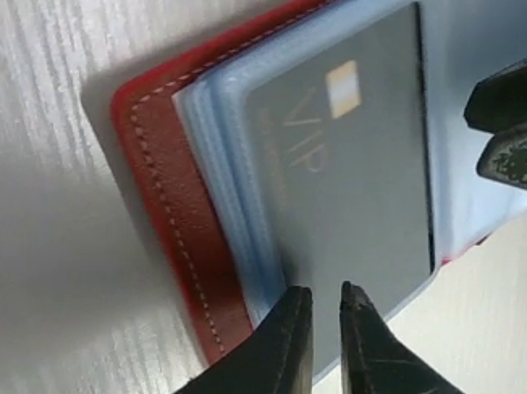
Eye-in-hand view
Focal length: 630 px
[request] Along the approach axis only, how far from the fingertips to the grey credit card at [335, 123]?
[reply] 2.5 centimeters
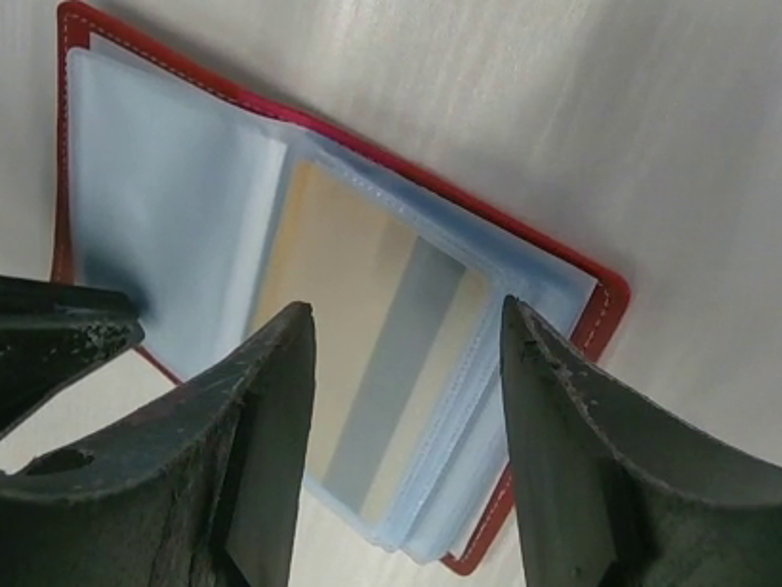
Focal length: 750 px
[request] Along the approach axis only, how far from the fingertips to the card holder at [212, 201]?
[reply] 4.6 centimeters
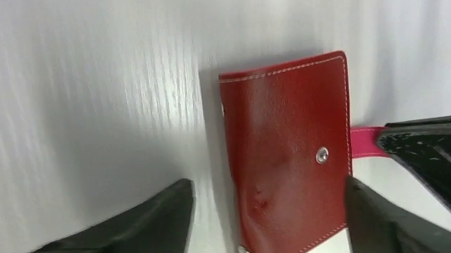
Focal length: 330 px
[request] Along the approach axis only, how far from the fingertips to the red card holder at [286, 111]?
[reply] 3.1 centimeters
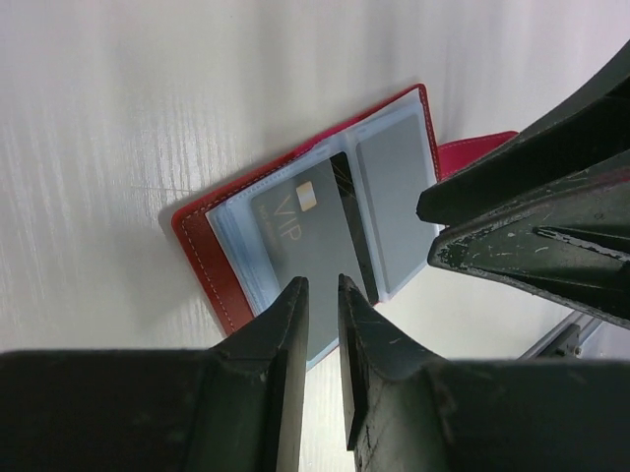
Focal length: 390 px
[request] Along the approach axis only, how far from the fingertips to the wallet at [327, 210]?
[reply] 4.1 centimeters
